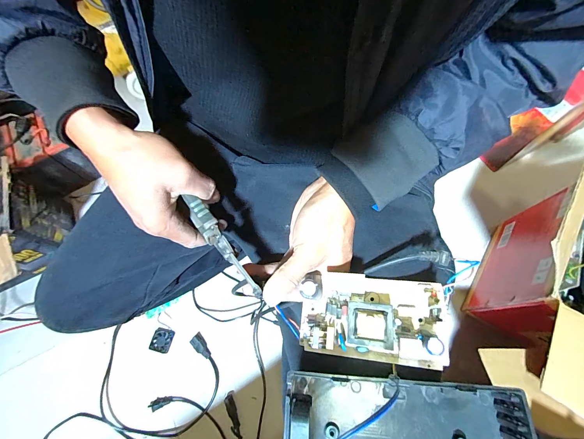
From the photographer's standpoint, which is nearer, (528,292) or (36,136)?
(528,292)

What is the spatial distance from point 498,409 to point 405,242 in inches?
5.89

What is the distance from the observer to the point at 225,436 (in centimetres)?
59.7

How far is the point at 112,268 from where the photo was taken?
368 mm

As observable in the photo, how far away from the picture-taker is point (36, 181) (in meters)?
0.743

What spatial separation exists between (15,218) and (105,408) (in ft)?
1.615

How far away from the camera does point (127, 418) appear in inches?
24.35

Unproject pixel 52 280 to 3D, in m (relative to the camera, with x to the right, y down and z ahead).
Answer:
(-0.323, 0.082, 0.361)

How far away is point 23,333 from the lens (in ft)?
2.128

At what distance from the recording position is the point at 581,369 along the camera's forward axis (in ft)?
1.246

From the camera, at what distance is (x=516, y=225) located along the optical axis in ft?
2.211

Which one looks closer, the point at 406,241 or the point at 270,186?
the point at 406,241

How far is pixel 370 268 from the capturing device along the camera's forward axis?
0.259m

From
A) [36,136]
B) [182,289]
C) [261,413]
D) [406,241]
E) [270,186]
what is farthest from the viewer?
[36,136]

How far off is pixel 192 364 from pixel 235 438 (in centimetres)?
19.2

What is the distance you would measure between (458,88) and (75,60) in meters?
0.331

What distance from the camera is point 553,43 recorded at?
20.6cm

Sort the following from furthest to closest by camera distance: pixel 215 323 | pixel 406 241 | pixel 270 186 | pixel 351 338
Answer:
pixel 215 323 → pixel 270 186 → pixel 406 241 → pixel 351 338

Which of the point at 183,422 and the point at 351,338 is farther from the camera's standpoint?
the point at 183,422

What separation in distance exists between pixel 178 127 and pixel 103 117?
217 mm

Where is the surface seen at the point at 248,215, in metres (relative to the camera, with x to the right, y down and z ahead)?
(-0.058, -0.005, 0.353)

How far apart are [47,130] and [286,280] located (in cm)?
93.1

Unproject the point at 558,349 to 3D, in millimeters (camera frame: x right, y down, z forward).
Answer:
(388, 190, 391)
